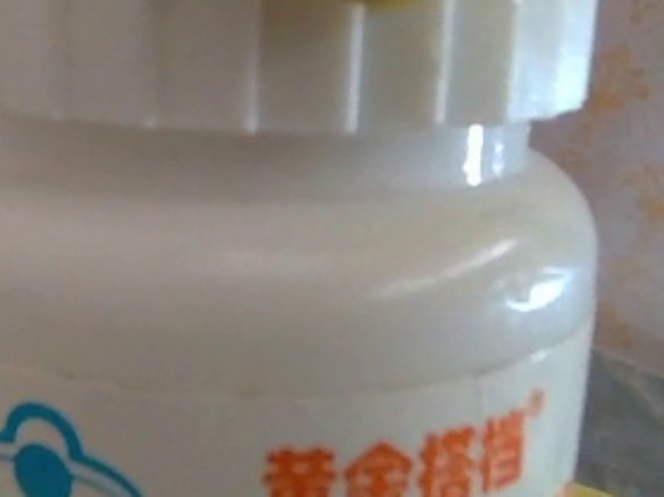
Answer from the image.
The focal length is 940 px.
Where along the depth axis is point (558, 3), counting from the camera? Around 6 cm.
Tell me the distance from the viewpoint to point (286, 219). Around 5 cm.
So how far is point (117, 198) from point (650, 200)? Around 70 cm.
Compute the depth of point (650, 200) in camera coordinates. Around 71 cm.
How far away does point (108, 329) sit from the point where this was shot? Around 5 cm.
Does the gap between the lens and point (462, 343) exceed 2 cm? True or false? True.
